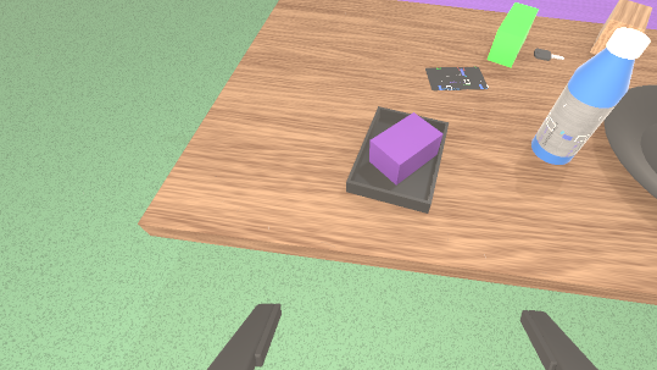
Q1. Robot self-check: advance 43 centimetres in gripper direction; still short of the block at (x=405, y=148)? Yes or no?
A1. No

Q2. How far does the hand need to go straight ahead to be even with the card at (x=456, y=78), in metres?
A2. 0.425 metres

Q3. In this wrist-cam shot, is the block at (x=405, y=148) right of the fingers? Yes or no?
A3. Yes

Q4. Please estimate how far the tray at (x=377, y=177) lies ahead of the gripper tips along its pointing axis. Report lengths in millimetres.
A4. 257 millimetres

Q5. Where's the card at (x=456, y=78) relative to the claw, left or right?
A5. Right

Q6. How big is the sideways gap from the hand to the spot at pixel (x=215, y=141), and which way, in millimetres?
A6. 206 millimetres left

